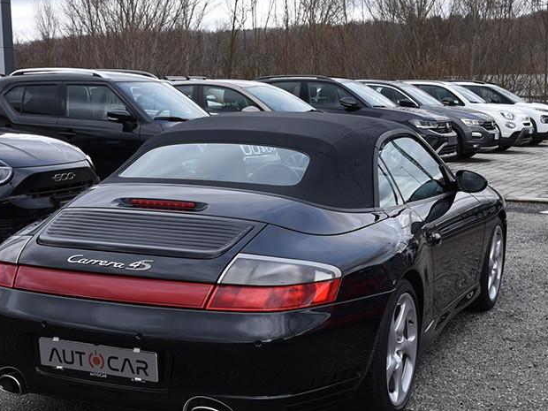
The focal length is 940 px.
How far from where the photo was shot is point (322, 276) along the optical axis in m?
3.83

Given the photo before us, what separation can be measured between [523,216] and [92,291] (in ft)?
28.6

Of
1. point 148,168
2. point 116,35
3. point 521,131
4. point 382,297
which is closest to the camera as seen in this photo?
point 382,297

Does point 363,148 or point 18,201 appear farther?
point 18,201

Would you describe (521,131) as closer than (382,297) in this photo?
No

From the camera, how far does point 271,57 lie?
38.1 meters

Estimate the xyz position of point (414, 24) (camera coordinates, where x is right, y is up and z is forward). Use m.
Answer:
(5.11, 6.59, 35.05)

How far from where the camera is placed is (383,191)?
4.77m

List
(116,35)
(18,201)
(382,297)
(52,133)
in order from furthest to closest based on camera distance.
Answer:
1. (116,35)
2. (52,133)
3. (18,201)
4. (382,297)

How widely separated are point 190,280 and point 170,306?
0.43 ft

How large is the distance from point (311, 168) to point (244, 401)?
53.2 inches

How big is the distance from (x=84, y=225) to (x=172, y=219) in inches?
16.6

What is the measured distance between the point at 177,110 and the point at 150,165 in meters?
6.37

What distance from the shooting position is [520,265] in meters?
8.43

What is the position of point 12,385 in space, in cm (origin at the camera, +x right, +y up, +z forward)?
(-114, -79, 401)

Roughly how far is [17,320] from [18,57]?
1639 inches

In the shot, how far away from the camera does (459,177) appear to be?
5.95 metres

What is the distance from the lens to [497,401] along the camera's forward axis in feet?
15.7

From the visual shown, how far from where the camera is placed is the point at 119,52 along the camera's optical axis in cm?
3510

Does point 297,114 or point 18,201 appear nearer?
point 297,114

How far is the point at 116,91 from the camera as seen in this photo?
10.9 metres

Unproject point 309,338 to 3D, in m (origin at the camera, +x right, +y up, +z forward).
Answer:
(0.14, -0.53, 3.71)

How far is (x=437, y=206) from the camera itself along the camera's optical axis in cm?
534
